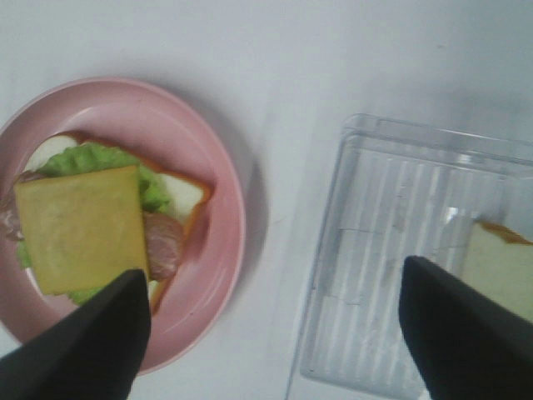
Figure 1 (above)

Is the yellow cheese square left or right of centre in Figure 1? Left
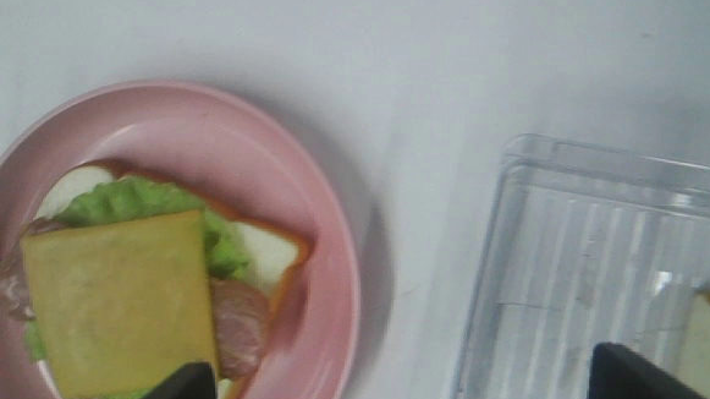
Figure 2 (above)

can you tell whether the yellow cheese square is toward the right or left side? Left
